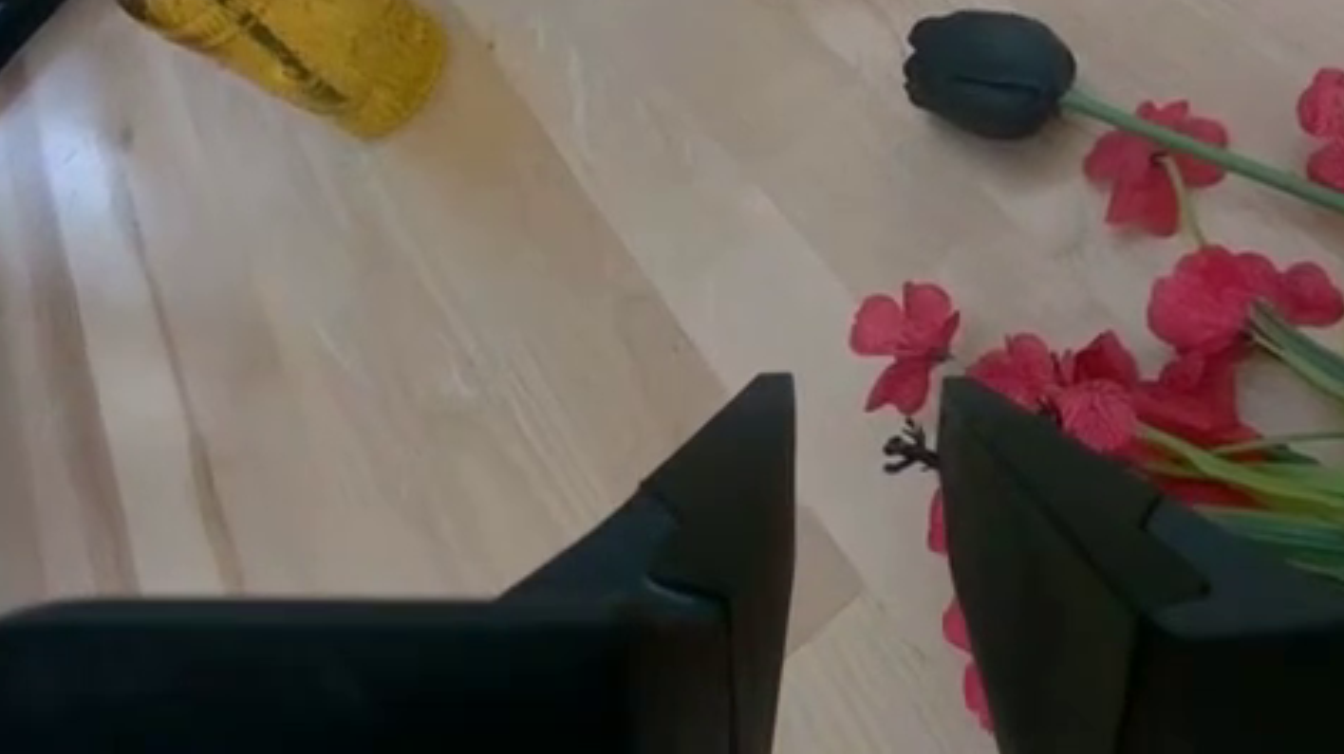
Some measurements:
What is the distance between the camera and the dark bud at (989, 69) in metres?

0.242 m

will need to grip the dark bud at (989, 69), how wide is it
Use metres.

0.045 m

